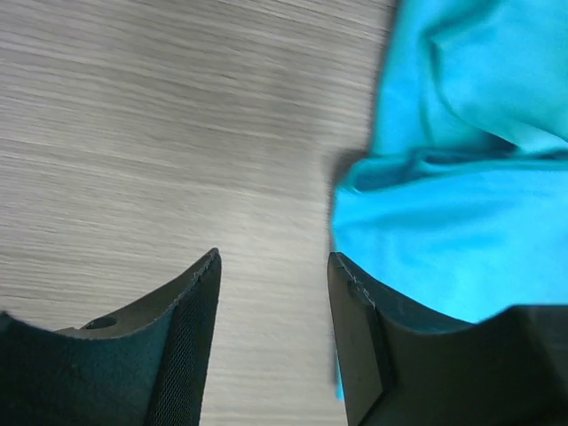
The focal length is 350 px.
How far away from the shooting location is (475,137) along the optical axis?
200mm

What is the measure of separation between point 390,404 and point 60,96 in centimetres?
19.8

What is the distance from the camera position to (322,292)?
0.812ft

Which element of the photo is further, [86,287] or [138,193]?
[86,287]

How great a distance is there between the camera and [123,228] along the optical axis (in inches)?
8.22

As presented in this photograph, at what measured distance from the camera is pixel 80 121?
0.18 metres

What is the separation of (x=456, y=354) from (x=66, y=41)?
0.669 feet

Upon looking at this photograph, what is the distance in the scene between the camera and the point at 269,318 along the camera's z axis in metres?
0.25

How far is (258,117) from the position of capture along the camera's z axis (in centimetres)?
19.3

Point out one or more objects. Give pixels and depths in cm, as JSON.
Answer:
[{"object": "cloth", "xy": [461, 177], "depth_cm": 20.1}]

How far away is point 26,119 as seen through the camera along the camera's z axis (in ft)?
0.58

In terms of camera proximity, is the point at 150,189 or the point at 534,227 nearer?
the point at 150,189

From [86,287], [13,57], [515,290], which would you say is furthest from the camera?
[515,290]

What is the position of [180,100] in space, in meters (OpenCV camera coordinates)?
(-0.055, -0.061, 0.184)

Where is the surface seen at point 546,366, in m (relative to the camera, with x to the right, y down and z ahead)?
(0.026, 0.015, 0.034)

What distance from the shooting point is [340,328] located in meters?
0.12

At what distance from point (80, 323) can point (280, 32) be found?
0.22 meters

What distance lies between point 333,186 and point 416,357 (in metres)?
0.17
